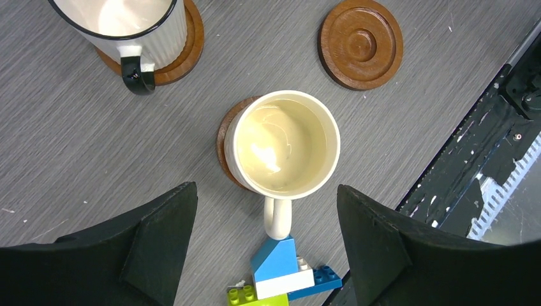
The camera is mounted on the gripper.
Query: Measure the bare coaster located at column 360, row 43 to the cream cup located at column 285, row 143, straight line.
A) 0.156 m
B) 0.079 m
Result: A)
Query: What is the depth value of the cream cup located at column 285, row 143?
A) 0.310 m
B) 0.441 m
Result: A)
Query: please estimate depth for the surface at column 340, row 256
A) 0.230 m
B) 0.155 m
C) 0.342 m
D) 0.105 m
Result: C)
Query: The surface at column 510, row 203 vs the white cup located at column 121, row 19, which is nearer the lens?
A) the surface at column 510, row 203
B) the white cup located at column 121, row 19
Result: B)
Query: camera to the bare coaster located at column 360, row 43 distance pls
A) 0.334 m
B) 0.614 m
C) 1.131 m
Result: A)
